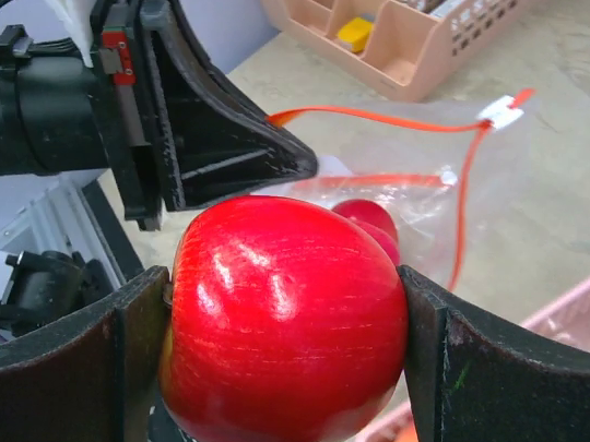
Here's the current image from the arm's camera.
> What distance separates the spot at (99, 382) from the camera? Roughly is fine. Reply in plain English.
Looking through the camera, the spot at (99, 382) is about 9 centimetres away.
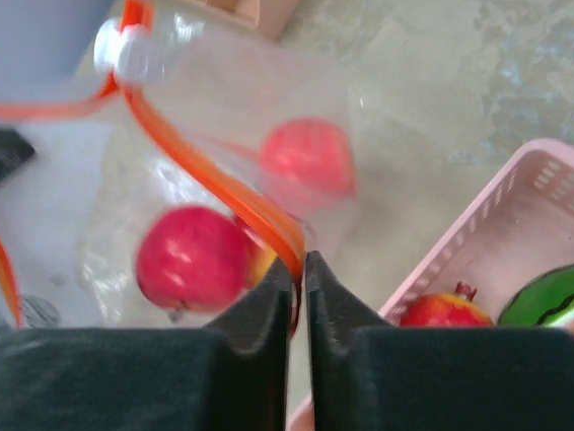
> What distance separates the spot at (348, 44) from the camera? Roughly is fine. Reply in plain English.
Looking through the camera, the spot at (348, 44) is about 42 centimetres away.
